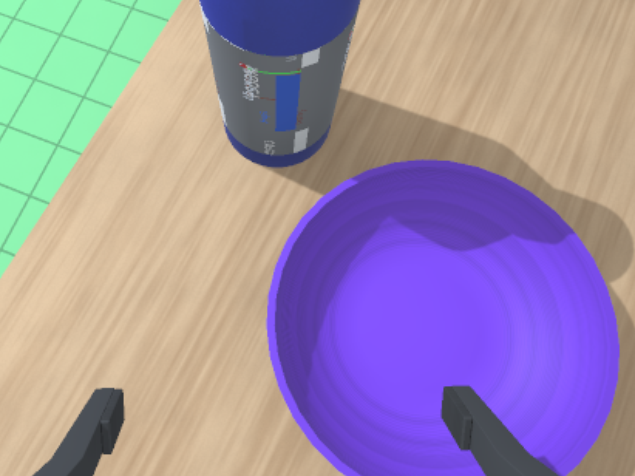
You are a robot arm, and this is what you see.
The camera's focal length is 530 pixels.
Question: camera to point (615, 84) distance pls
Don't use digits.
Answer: Twenty-seven centimetres

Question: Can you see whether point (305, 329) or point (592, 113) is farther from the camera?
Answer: Point (592, 113)

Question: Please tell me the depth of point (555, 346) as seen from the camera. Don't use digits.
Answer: Twenty-two centimetres

